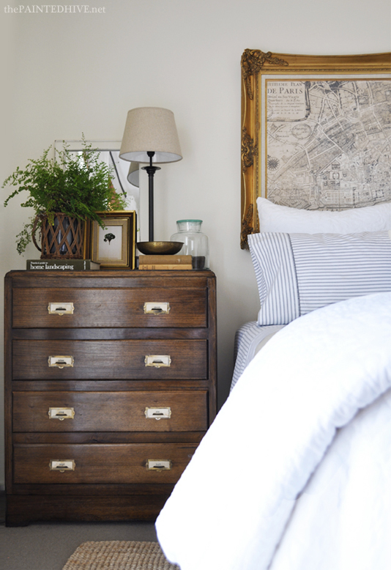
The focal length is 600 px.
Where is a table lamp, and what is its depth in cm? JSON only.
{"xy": [153, 151], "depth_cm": 227.2}
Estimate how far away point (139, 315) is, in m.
2.012
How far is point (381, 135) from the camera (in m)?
2.470
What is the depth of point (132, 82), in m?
2.493
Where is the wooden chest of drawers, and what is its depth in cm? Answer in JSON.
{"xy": [104, 389], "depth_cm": 199.3}
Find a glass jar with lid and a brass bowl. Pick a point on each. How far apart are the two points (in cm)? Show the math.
Glass jar with lid: at (192, 242), depth ≈ 238.3 cm
Brass bowl: at (159, 248), depth ≈ 218.9 cm
Difference across the image ≈ 12.3 cm
Depth difference = 238.3 − 218.9 = 19.4 cm
Total distance = √(difference across the image² + depth difference²) = √(12.3² + 19.4²) = 23.0 cm
